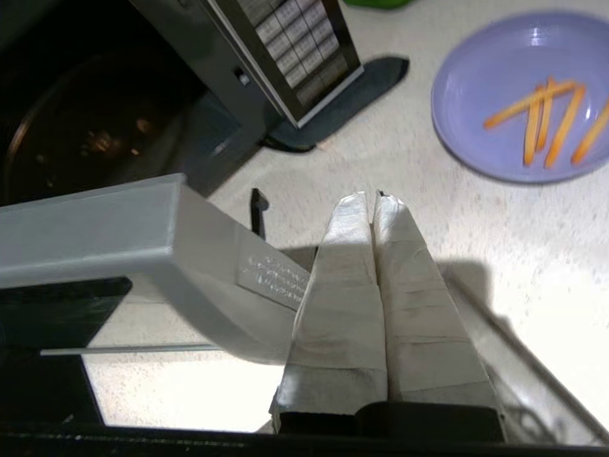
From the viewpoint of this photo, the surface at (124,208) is 12.6 cm away.
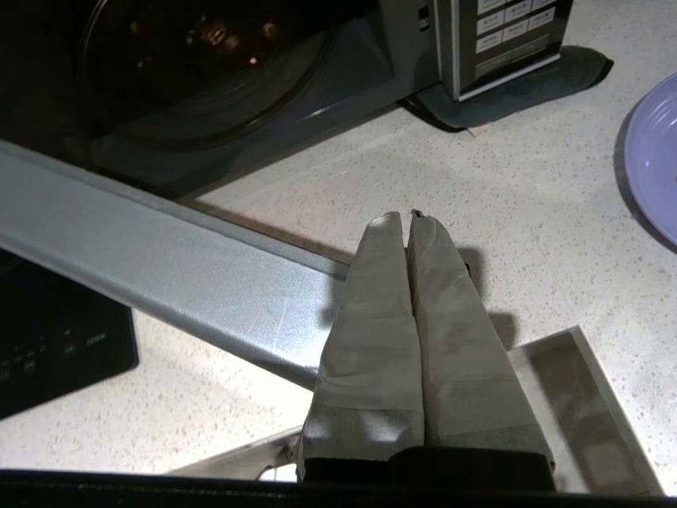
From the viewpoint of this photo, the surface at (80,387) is 45.1 cm away.
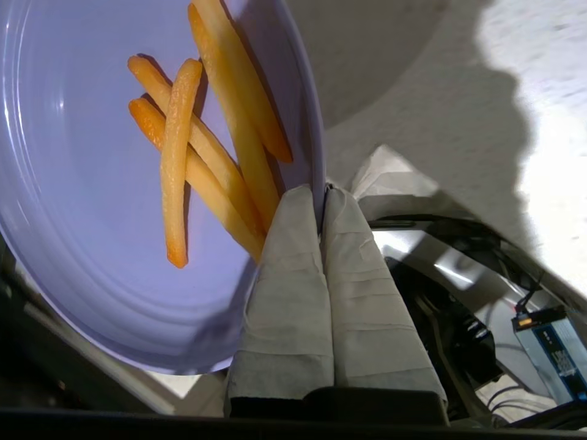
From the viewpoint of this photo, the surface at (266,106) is 14.6 cm away.
